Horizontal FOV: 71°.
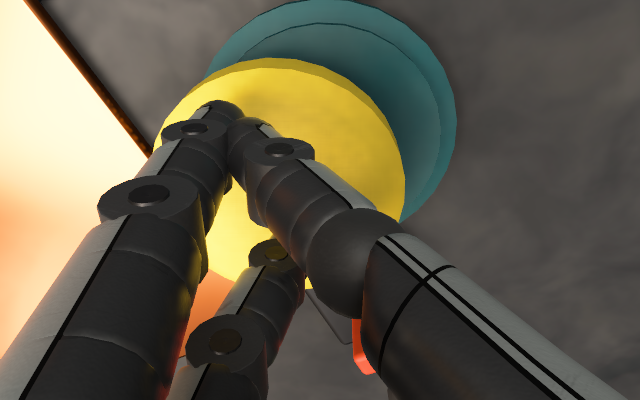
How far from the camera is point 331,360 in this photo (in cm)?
28.6

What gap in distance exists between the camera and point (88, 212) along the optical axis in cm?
22.4

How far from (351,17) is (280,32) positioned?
0.028 metres

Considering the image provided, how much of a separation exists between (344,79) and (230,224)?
68mm

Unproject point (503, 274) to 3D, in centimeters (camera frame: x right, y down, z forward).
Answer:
(10.0, 4.1, 24.5)

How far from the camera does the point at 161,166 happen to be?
3.64 inches

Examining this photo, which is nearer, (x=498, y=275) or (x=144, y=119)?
(x=144, y=119)

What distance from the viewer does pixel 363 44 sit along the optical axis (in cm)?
17.4

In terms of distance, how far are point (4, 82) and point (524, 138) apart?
0.748ft

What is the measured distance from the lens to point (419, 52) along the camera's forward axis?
180 millimetres

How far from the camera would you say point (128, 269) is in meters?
0.063

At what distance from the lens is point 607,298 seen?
0.826ft

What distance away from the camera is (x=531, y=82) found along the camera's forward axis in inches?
7.53

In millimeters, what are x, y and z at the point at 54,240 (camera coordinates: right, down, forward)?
(-138, 21, 234)

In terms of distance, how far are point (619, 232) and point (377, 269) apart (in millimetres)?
218

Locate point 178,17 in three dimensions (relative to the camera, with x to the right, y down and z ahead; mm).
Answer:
(-57, -74, 183)

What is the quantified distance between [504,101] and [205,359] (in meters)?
0.164

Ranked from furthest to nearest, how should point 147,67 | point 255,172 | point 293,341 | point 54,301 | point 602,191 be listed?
point 293,341 → point 602,191 → point 147,67 → point 255,172 → point 54,301

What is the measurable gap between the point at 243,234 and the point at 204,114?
60mm

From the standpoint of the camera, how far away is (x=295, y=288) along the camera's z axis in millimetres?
123

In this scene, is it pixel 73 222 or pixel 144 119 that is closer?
pixel 144 119

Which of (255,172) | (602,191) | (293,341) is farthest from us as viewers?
(293,341)

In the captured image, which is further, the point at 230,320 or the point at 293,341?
the point at 293,341
